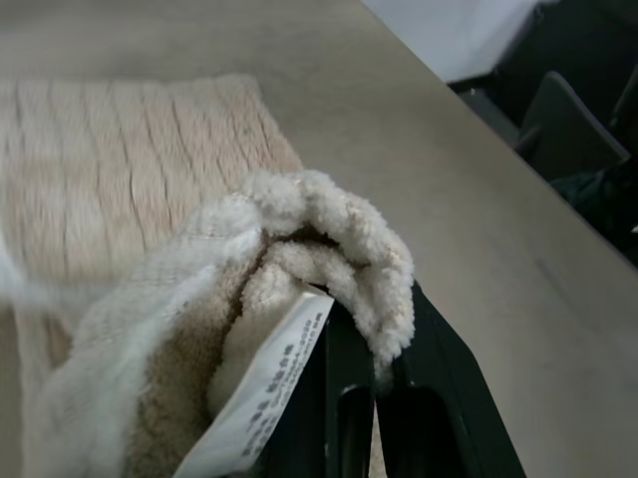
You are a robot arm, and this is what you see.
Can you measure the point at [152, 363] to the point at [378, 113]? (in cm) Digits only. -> 20.4
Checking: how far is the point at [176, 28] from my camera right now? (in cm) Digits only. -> 23.3
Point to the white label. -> [264, 389]
